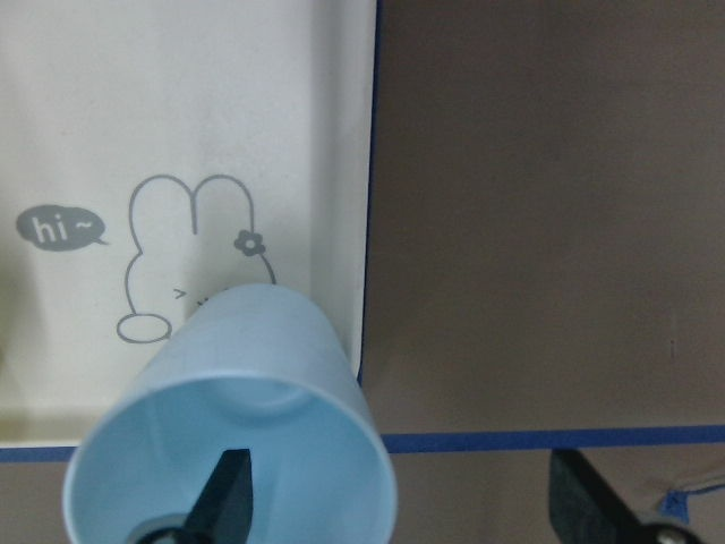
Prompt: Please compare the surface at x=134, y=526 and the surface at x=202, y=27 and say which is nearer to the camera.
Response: surface at x=134, y=526

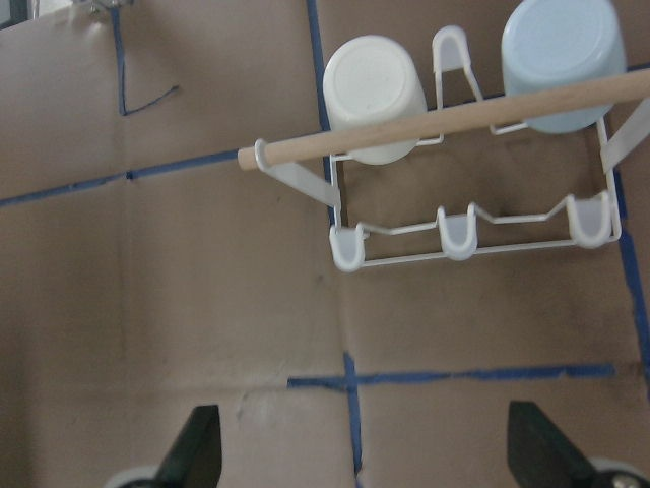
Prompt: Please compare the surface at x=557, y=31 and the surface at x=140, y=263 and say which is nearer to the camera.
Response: surface at x=557, y=31

